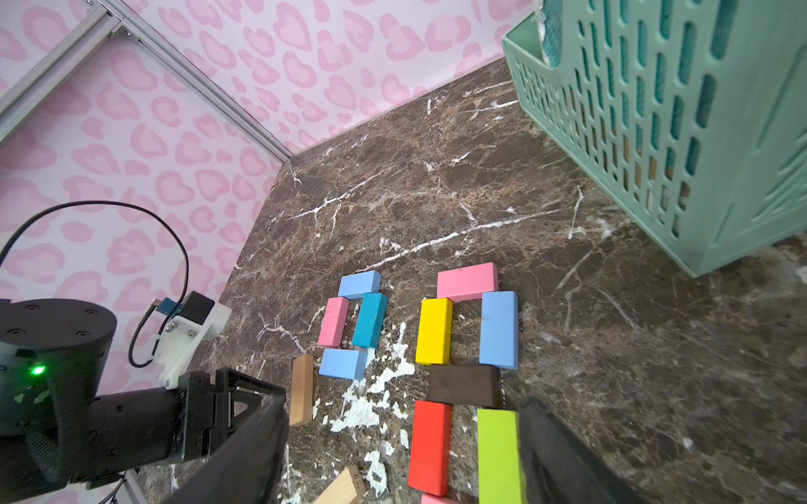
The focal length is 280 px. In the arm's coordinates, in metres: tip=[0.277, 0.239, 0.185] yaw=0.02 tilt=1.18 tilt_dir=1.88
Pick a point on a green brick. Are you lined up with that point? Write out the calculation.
Green brick: at (497, 454)
Spot straight below the gripper: (533, 447)
Error right in the picture ≈ -0.024 m
Error up in the picture ≈ -0.004 m
Picture right, in the arm's axes = (cos(yaw), sin(yaw)) = (cos(0.02), sin(0.02)) = (1.000, 0.020)
Picture up, in the arm's axes = (-sin(yaw), cos(yaw)) = (-0.020, 1.000)
Move = error right × picture right + error up × picture up = -0.024 × (1.000, 0.020) + (-0.004) × (-0.020, 1.000) = (-0.024, -0.004) m
Goal = tip + move = (0.277, 0.239) + (-0.024, -0.004) = (0.253, 0.235) m
Distance to move = √((-0.024)² + (-0.004)²) = 0.024 m
Lined up (within 0.02 m)? 0.024 ≥ 0.02, so no
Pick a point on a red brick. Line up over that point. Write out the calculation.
Red brick: at (431, 445)
Spot straight below the gripper: (533, 447)
Error right in the picture ≈ -0.079 m
Error up in the picture ≈ 0.003 m
Picture right, in the arm's axes = (cos(yaw), sin(yaw)) = (cos(0.02), sin(0.02)) = (1.000, 0.020)
Picture up, in the arm's axes = (-sin(yaw), cos(yaw)) = (-0.020, 1.000)
Move = error right × picture right + error up × picture up = -0.079 × (1.000, 0.020) + 0.003 × (-0.020, 1.000) = (-0.079, 0.001) m
Goal = tip + move = (0.277, 0.239) + (-0.079, 0.001) = (0.198, 0.240) m
Distance to move = √((-0.079)² + 0.001²) = 0.079 m
Already lined up (within 0.02 m)? 0.079 ≥ 0.02, so no
